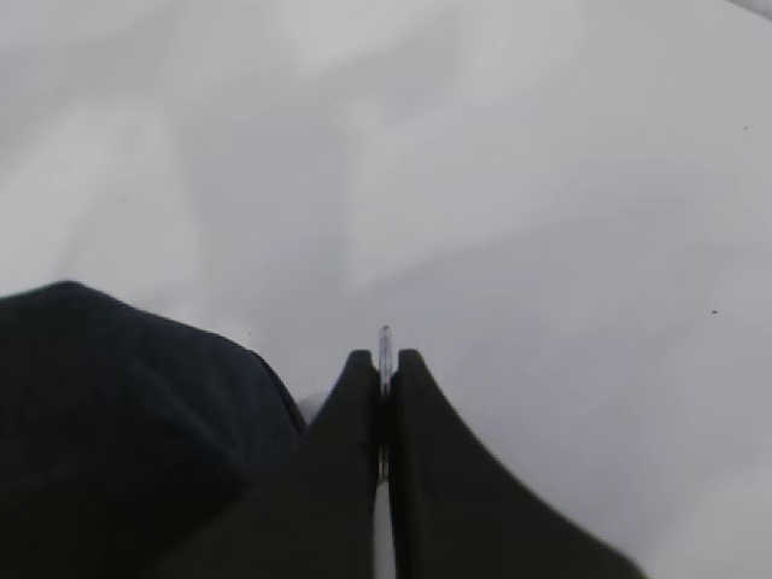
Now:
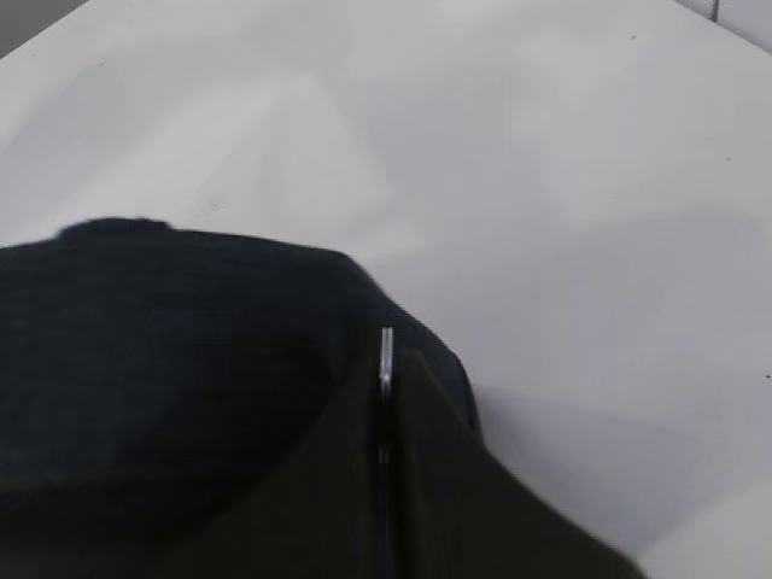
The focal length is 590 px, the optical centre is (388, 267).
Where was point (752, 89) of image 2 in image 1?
[648, 20]
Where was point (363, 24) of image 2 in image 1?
out of view
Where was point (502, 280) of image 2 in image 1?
[414, 242]
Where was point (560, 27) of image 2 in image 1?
out of view
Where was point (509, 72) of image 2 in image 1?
[406, 29]
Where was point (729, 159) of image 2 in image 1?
[631, 92]
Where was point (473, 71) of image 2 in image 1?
[370, 31]
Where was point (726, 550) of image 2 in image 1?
[662, 492]
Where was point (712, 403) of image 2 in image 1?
[634, 341]
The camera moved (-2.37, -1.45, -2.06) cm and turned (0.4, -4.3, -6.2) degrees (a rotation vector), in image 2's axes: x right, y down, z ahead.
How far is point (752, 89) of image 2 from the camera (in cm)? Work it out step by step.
Same point in image 1: (648, 20)
Lens distortion: small
Corrected for the turn = (648, 20) rotated by (-0.4, 4.3, 6.2) degrees = (728, 48)
Disparity in y = 48 − 89 = -41 px
Pixels from centre = 48 − 267 = -219 px
Depth = (focal length × move down − pixels from centre × move ahead) ÷ disparity = (590 × (-1.45) − (-219) × (-2.06)) ÷ (-41) = (-855.5 − 451.14) ÷ (-41) = -1306.64 ÷ (-41) = 31.9 cm
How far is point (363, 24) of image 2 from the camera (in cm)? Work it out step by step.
Same point in image 1: out of view, so can't triangulate
Depth ≈ 45.9 cm
